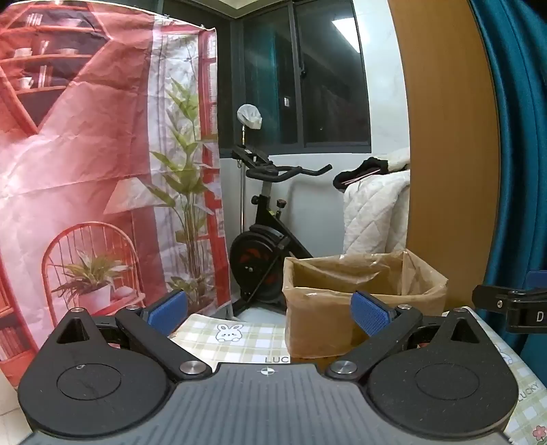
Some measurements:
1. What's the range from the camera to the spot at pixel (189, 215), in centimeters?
It's about 112.6 cm away.
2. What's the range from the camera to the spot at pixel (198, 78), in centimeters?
About 103.7 cm.
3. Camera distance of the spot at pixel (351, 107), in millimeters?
That's 1419 mm.
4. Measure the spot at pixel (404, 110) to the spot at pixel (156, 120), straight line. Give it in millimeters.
1221 mm or so.
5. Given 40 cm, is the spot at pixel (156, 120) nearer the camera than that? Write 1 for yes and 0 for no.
0
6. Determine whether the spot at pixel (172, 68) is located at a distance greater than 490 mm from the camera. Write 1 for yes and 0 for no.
1
